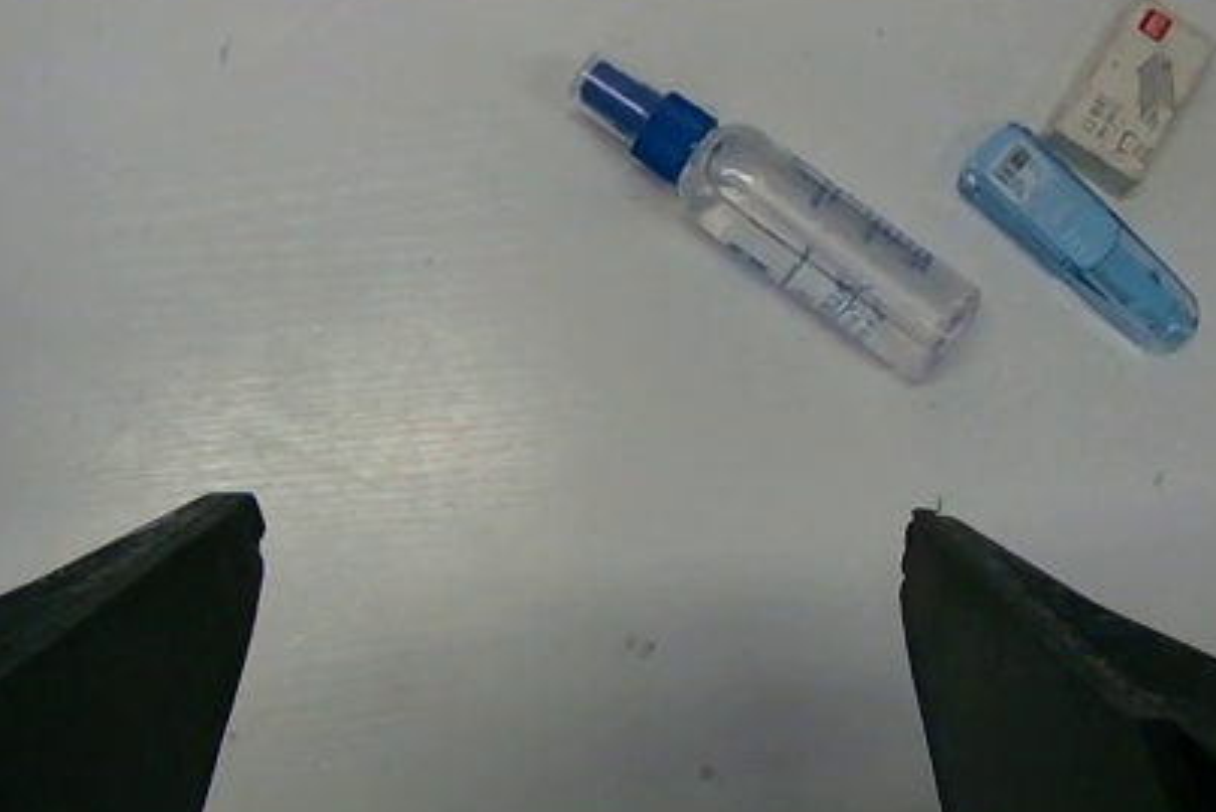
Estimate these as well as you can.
The small whitish block less wide than 6 cm?
Yes

